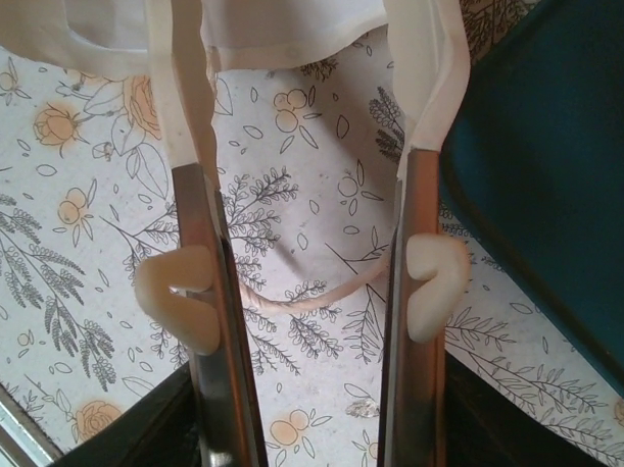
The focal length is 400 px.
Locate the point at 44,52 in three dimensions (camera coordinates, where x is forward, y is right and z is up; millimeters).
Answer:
(165, -112, 76)

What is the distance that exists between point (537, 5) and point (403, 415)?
0.15 meters

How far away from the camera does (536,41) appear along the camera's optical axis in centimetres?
14.3

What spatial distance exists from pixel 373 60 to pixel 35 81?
0.15m

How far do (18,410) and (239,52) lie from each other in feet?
0.65

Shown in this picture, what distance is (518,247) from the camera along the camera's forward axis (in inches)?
6.01

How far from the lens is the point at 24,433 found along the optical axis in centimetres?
19.1

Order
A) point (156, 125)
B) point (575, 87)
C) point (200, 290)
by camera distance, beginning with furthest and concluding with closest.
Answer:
point (156, 125)
point (575, 87)
point (200, 290)

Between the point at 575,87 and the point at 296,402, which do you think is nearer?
the point at 575,87

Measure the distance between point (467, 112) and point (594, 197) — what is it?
57 mm

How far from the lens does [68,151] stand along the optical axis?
0.17 meters

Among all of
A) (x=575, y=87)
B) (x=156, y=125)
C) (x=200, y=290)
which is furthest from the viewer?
(x=156, y=125)

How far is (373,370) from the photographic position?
0.17 m

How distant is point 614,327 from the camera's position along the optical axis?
0.15 m

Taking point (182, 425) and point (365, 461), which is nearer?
point (182, 425)

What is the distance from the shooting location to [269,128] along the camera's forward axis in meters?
0.16

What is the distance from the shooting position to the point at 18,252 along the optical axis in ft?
0.60

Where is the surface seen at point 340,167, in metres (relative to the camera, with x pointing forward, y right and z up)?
(0.161, 0.012, 0.027)

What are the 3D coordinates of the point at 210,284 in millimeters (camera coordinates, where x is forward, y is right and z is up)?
(78, -20, -10)

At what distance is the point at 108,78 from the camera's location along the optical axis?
0.553 ft

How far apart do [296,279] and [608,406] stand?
0.14 m

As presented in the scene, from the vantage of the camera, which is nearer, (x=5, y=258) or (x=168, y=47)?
(x=168, y=47)

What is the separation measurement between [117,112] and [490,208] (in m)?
0.16
